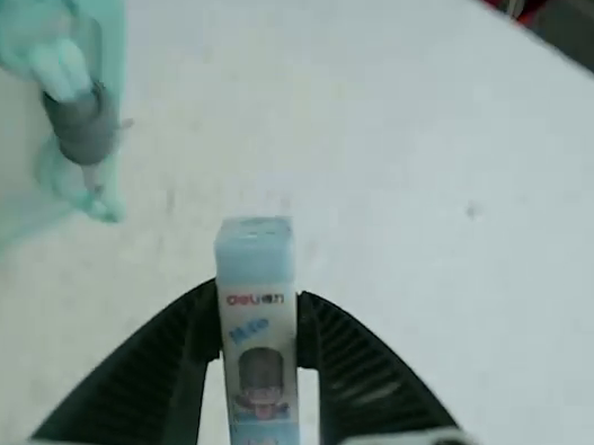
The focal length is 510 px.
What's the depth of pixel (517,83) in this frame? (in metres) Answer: Pixel (517,83) sits about 0.462 m away.
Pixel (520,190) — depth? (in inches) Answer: Close to 17.1 in.
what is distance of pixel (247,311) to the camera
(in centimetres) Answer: It's about 12.3 cm away.
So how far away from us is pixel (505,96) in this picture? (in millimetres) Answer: About 454 mm from the camera.
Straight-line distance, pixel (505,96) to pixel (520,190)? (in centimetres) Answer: Just about 8.7 cm.
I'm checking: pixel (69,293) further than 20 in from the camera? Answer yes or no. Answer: No
